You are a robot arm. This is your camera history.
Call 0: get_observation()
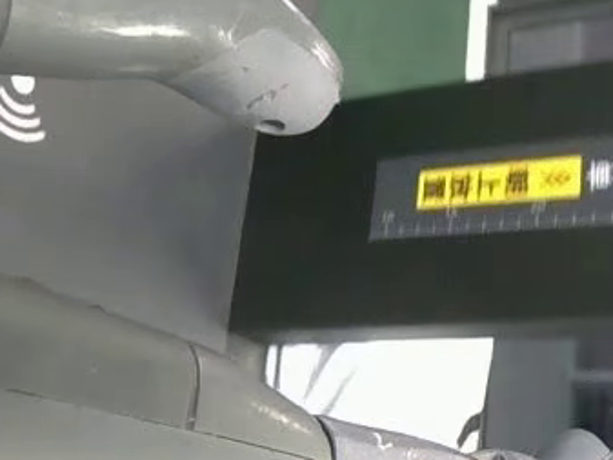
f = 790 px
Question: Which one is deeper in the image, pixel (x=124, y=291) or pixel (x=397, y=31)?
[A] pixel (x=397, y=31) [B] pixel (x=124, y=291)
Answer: A

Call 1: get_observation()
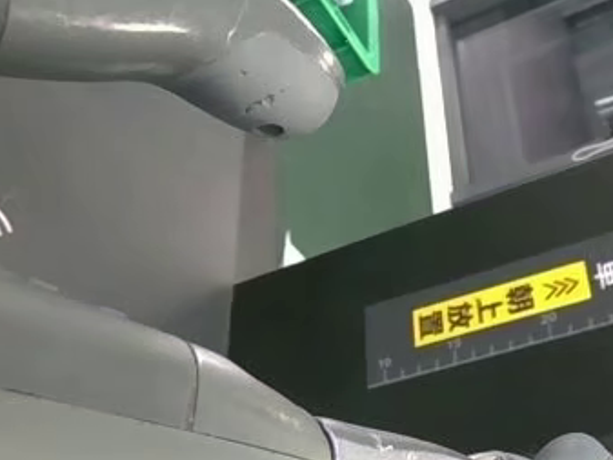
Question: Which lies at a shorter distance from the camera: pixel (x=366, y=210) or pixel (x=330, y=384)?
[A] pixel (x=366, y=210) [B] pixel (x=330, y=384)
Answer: B

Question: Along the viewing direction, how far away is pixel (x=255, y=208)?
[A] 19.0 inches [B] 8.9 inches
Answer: A

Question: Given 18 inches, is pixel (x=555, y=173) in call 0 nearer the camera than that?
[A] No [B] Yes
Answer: B

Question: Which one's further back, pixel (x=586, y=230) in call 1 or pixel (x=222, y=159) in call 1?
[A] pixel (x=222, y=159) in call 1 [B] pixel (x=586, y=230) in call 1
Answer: A

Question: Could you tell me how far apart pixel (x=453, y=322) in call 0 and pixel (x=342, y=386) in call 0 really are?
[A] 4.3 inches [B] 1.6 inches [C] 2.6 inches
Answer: A

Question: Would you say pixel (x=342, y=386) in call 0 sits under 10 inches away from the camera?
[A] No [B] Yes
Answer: A

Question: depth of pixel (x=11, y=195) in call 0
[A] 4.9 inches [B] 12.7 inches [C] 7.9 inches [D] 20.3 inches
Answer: B

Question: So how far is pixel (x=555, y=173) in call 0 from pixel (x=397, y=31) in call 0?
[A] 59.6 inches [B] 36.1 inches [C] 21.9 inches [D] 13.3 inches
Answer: D

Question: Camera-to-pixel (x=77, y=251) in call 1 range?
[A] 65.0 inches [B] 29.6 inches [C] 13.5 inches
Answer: C

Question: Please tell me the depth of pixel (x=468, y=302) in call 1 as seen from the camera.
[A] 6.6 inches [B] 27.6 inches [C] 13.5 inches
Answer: C

